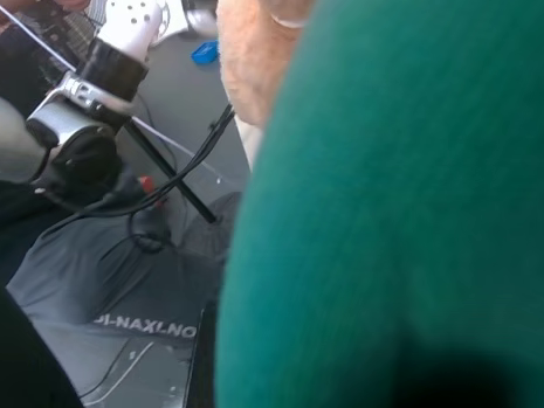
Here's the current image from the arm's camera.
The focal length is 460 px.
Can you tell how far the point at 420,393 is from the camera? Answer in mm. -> Roughly 61 millimetres.
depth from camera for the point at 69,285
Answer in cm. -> Approximately 62.2 centimetres.
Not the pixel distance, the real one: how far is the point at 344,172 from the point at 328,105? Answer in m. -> The distance is about 0.008 metres.
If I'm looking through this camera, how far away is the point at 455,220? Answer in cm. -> Depth: 5.2 centimetres.
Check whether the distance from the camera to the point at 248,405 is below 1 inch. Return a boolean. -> false
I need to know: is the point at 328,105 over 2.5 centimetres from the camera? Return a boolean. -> true
